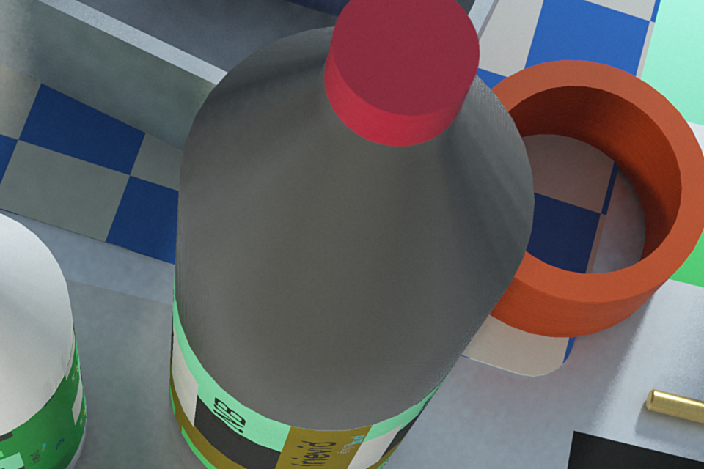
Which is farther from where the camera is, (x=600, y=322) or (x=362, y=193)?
(x=600, y=322)

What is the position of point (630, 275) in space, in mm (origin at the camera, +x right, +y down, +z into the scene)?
(103, 15, 599)

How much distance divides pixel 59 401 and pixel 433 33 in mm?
225

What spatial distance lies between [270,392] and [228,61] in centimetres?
25.6

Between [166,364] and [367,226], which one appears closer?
[367,226]

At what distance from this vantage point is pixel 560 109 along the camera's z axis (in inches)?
25.34

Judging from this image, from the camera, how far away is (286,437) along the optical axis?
0.470 meters

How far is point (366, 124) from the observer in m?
0.329

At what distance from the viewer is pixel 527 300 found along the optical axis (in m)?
0.607

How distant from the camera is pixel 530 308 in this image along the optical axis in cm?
61.3

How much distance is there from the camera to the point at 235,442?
0.503 meters

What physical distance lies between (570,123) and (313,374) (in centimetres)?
28.4

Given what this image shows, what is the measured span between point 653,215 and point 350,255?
31.2 cm

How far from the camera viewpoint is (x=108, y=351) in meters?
0.617

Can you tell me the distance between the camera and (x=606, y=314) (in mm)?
614

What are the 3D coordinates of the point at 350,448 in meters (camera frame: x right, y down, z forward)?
(0.000, 0.064, 0.485)

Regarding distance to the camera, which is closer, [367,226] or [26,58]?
[367,226]
